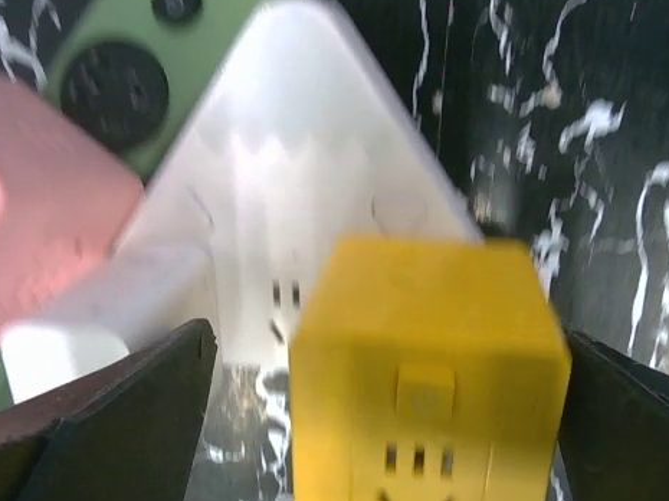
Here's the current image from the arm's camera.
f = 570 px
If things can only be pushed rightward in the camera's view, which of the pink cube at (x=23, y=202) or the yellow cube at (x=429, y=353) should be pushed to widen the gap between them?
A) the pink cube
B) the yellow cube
B) the yellow cube
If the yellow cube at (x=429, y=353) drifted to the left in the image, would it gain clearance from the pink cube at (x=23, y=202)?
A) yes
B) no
B) no
